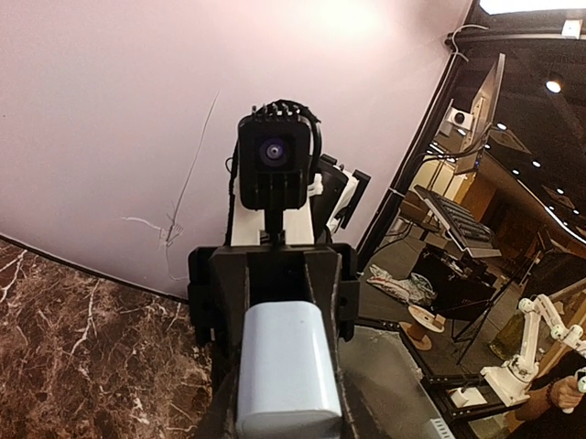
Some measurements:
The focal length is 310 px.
Input: Guess how far the surface at (434, 97) is from the lens. (Unit: cm)
Output: 61.2 centimetres.
Input: Work out how far the surface at (113, 73) is from the camera's viewpoint. (Unit: cm)
Output: 47.6 centimetres.
Input: Compute the depth of the surface at (368, 192) in camera coordinates. (Unit: cm)
Output: 67.3 centimetres.
Input: how far away is the surface at (117, 88) from the camera in this shot
(Unit: cm)
Output: 48.9 centimetres.
Input: Measure the straight-line distance from the surface at (461, 404) to the surface at (434, 97). (Unit: cm)
Output: 73.1 centimetres.
Input: Next: the surface at (246, 198) or the surface at (92, 225), which is closer to the camera?
Output: The surface at (246, 198).
Input: the surface at (461, 404) further than 47 centimetres from cam
(Y/N)
Output: Y.
